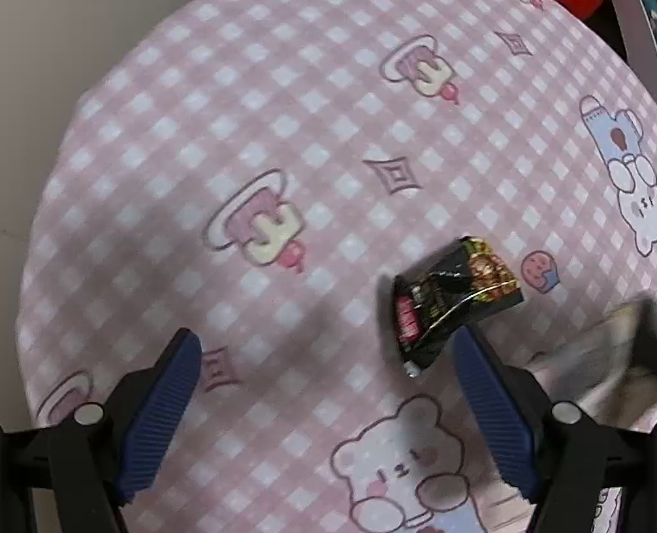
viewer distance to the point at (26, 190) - 42.5 centimeters
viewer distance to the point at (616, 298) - 24.3 centimeters
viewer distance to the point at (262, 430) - 19.5 centimeters
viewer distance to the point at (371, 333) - 21.0 centimeters
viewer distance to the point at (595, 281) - 24.0 centimeters
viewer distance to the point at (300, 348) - 20.3 centimeters
